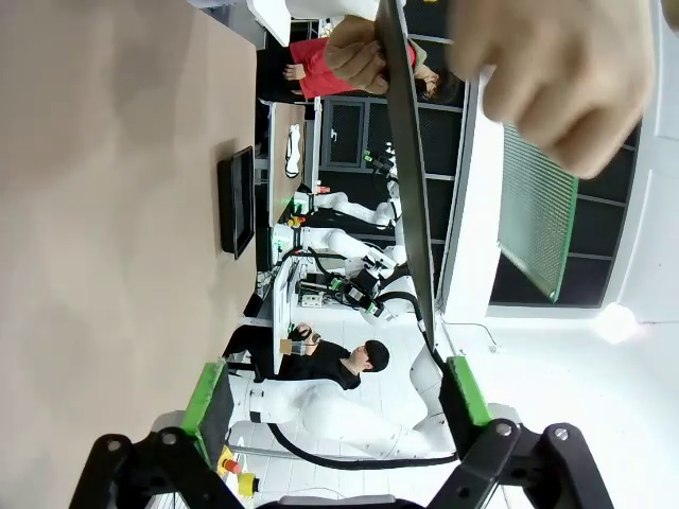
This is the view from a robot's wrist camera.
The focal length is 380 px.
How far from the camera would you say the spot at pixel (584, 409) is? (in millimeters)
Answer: That's 3457 millimeters.
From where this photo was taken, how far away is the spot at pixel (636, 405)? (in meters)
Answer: About 3.351 meters from the camera.
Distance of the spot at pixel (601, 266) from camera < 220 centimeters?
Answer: no
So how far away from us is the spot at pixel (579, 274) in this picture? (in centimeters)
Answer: Its depth is about 504.1 centimeters.
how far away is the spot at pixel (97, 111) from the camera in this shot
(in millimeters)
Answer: Its depth is about 262 millimeters.
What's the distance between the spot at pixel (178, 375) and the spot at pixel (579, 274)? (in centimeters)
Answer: approx 597.9 centimeters
